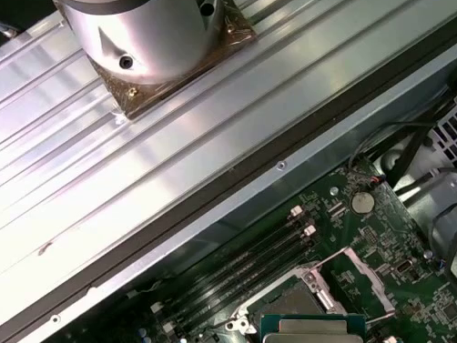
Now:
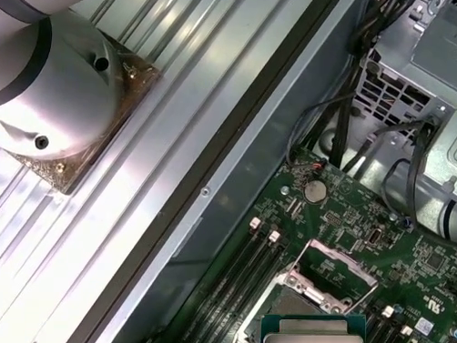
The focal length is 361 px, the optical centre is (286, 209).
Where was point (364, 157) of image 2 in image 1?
[419, 188]
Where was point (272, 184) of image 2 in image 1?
[324, 181]
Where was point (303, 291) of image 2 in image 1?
[316, 292]
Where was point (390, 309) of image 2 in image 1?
[393, 341]
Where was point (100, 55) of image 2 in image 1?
[209, 0]
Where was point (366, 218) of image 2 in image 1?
[401, 246]
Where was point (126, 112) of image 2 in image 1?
[212, 62]
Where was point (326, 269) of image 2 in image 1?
[345, 280]
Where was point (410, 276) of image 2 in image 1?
[422, 316]
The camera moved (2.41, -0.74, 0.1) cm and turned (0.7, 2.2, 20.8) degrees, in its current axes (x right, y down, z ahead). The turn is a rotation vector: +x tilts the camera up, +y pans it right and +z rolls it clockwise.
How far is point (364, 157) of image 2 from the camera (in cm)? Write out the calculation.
In image 1: (419, 188)
Lens distortion: small
Corrected for the turn = (419, 188) rotated by (-0.7, -2.2, -20.8) degrees = (389, 150)
Parallax in x = 389 − 364 = 25 px
Pixels from centre = 389 − 286 = 103 px
Depth = (focal length × move right − pixels from centre × move ahead) / parallax = (361 × 2.41 − 103 × 0.1) / 25 = (870.01 − 10.3) / 25 = 859.71 / 25 = 34.4 cm
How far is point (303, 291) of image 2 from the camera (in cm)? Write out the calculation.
In image 1: (316, 292)
Lens distortion: small
Corrected for the turn = (316, 292) rotated by (-0.7, -2.2, -20.8) degrees = (331, 283)
Parallax in x = 331 − 303 = 28 px
Pixels from centre = 331 − 286 = 45 px
Depth = (focal length × move right − pixels from centre × move ahead) / parallax = (361 × 2.41 − 45 × 0.1) / 28 = (870.01 − 4.5) / 28 = 865.51 / 28 = 30.9 cm
